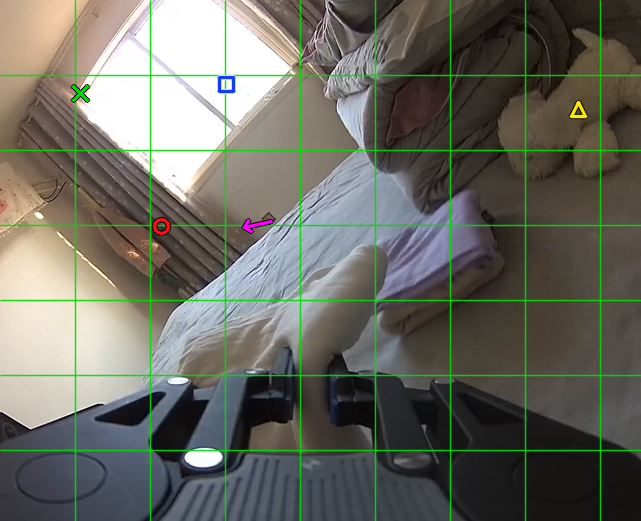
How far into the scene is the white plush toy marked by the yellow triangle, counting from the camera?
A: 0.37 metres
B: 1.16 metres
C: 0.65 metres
A
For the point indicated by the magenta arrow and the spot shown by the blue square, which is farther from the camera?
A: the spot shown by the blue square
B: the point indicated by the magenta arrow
B
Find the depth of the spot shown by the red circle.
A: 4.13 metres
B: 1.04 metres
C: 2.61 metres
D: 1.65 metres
C
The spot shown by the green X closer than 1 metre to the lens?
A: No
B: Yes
A
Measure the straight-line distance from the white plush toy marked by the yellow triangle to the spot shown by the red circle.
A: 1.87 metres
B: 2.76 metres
B
